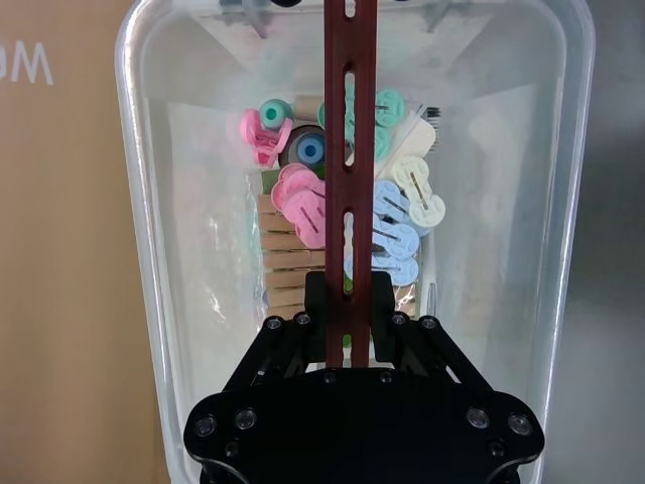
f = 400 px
**Question:** how far apart the point at (377, 297) and the point at (389, 404)
Use cm. Leave out the unit.
**Answer:** 5.7

**Question:** From the camera's viewpoint, is the point at (108, 206) closer in than the point at (377, 297)?
**Answer:** no

**Question:** I'd like the distance from the camera to the point at (133, 407). Use cm. Leave out the unit.
**Answer:** 44.8

